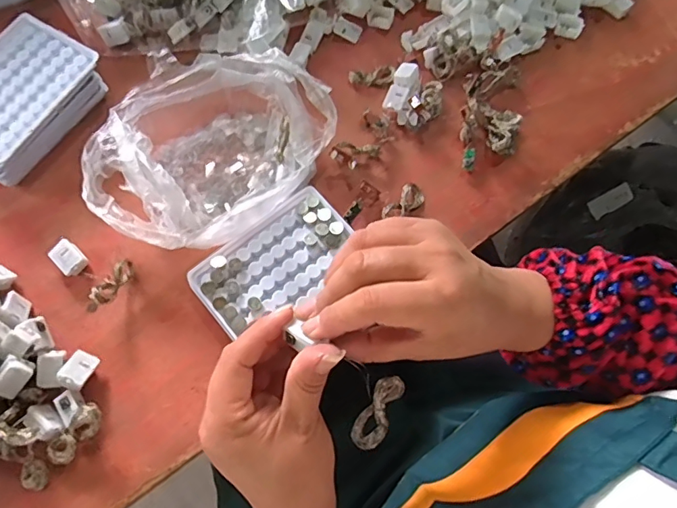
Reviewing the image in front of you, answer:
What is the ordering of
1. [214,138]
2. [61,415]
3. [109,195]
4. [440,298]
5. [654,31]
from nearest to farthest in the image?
[440,298] < [61,415] < [109,195] < [214,138] < [654,31]

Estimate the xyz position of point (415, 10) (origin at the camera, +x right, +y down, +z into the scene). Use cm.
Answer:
(8.4, -26.4, 53.3)

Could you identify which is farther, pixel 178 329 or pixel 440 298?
pixel 178 329

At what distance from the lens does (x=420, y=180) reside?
17.98 inches

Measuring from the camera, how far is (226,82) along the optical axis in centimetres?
44.7

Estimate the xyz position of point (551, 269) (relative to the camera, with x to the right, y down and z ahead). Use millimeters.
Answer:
(140, 10, 323)

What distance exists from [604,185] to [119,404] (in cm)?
81.4

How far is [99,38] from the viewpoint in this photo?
490 millimetres

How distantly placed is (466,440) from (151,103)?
376mm

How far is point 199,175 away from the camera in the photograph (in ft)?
1.49

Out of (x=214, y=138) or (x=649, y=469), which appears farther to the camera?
(x=214, y=138)

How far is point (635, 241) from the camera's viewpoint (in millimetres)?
888

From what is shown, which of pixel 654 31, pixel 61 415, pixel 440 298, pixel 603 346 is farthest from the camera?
pixel 654 31

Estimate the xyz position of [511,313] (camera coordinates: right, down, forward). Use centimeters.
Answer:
(10.3, 3.5, 29.1)

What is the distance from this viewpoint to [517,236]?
0.90 meters

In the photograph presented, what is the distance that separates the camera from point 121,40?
0.49m

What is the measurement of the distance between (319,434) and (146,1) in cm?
44.3

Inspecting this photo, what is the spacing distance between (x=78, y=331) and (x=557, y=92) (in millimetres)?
503

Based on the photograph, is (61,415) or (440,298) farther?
(61,415)

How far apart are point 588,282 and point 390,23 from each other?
0.35 metres

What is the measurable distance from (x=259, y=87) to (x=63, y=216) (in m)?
0.21

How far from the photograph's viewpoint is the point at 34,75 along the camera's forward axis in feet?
1.43

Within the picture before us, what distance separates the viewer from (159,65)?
41.7 centimetres
